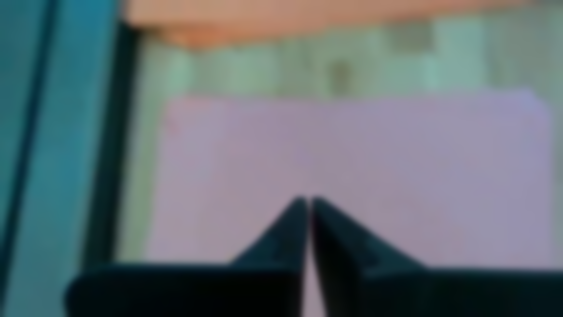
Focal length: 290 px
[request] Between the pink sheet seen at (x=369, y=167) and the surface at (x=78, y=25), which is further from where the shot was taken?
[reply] The surface at (x=78, y=25).
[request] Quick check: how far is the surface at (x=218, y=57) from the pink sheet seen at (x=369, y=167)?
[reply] 15.1cm.
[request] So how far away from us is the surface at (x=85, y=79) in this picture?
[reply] 24.7cm.
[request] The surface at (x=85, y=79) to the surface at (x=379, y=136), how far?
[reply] 25.2cm.
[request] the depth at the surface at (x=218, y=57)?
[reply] 23.7cm.
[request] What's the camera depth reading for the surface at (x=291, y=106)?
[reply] 21.9cm.
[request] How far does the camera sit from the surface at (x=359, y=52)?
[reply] 21.6cm.
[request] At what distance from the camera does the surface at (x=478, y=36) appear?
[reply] 20.5cm.
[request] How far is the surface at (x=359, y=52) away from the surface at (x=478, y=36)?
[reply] 8.5cm.
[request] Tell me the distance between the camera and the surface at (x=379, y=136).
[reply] 20.5cm.
